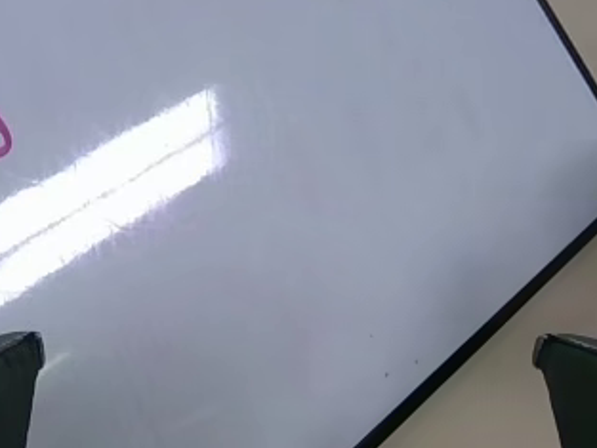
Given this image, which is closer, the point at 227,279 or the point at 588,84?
the point at 227,279

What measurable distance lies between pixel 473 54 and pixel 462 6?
19 millimetres

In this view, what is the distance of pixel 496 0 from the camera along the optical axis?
0.964 ft

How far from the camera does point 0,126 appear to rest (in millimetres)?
171

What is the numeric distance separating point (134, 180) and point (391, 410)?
0.094 metres

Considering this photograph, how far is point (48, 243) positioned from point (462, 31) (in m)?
0.173

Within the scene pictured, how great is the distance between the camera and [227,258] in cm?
19.4

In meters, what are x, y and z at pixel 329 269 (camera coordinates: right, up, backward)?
(0.008, -0.013, -0.211)

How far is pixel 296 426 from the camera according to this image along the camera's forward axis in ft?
0.619

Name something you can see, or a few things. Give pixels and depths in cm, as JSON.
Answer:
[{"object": "red hook", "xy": [4, 130], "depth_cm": 17.2}]

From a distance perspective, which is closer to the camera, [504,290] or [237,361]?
[237,361]

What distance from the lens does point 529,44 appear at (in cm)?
29.6

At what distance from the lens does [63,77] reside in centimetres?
18.5

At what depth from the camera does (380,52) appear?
0.251 meters

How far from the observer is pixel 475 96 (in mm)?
270

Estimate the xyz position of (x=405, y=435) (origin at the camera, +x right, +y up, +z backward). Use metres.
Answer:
(0.029, -0.059, -0.207)

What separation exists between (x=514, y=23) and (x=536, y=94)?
2.9cm
